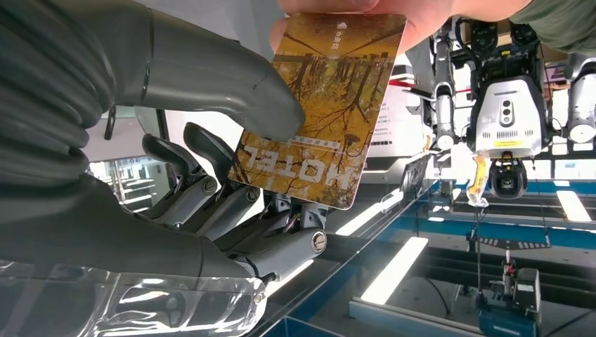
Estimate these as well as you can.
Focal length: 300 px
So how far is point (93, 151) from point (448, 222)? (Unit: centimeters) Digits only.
420.5
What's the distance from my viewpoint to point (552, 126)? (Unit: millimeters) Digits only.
1474
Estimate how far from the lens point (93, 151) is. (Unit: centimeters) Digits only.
113.3
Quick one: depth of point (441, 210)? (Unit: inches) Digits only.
172.1
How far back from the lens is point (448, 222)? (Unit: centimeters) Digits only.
413.7
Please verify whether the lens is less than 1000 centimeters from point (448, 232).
yes
